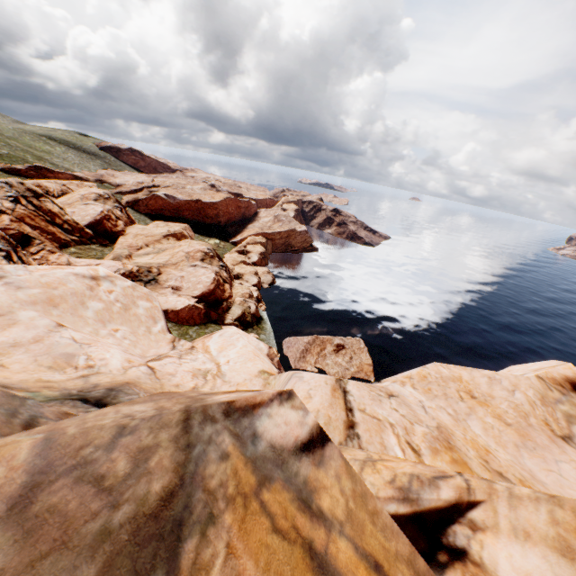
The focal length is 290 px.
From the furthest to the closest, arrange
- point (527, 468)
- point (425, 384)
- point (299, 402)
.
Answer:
1. point (425, 384)
2. point (527, 468)
3. point (299, 402)

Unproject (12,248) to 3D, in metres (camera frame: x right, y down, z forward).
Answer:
(-28.55, -4.05, 29.81)

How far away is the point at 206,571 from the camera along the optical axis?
2684 millimetres

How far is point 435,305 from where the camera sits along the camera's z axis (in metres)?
69.2

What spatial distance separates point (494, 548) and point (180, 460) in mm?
5694

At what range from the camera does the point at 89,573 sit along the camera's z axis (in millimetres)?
2430

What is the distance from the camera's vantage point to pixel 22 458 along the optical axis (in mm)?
3270

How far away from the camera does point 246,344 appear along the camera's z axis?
14.5 metres

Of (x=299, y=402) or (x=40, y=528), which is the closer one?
(x=40, y=528)

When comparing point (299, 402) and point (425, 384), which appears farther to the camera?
point (425, 384)

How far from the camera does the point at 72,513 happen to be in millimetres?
2799

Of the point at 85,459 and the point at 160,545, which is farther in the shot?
the point at 85,459

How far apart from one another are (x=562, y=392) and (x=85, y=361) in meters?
20.2

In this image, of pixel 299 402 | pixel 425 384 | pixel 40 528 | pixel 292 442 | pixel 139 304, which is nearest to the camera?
pixel 40 528

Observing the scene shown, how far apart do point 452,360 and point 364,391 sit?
47470 mm

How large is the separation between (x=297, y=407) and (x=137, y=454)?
2446mm

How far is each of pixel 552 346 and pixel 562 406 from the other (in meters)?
65.0

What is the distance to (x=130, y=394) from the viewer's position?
8398 millimetres

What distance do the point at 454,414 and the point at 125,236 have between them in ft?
189

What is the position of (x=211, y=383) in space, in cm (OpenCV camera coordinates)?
(-295, 372, 1119)

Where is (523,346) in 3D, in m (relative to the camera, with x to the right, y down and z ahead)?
(47.91, 11.82, 58.62)

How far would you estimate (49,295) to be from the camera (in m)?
11.9

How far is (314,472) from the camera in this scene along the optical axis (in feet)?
13.3
